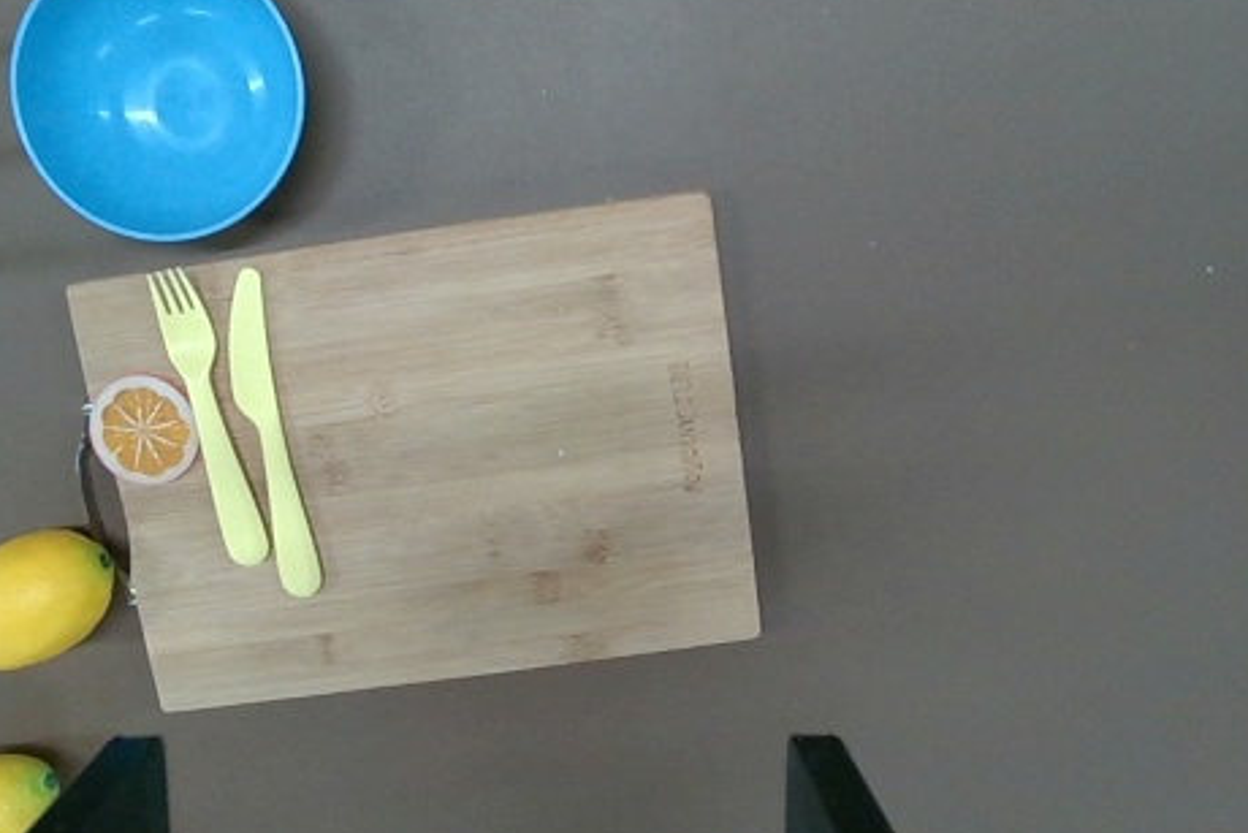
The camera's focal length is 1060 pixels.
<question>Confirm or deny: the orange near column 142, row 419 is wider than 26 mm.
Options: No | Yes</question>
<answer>Yes</answer>
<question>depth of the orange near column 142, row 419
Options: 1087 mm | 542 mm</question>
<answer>542 mm</answer>
